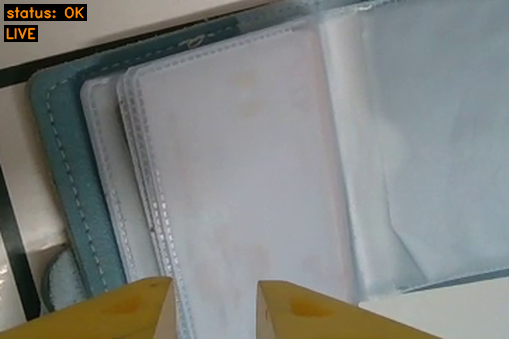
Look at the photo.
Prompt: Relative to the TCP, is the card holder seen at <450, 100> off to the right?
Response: yes

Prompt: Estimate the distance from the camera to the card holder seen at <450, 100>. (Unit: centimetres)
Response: 16.3

